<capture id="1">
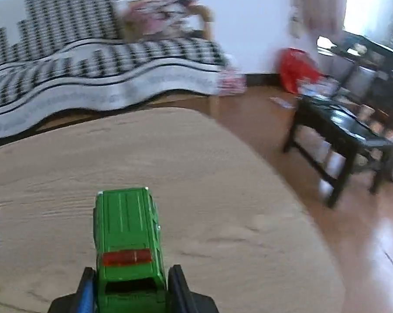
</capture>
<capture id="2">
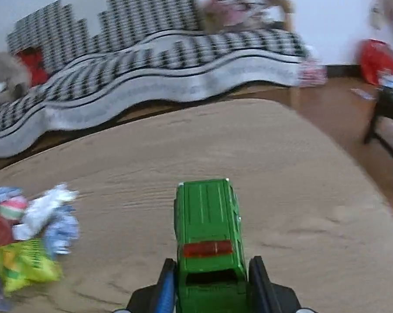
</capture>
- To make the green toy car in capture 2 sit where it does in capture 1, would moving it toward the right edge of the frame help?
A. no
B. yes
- A. no
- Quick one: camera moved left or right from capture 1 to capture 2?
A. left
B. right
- A. left
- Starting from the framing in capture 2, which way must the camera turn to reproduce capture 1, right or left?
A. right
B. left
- A. right
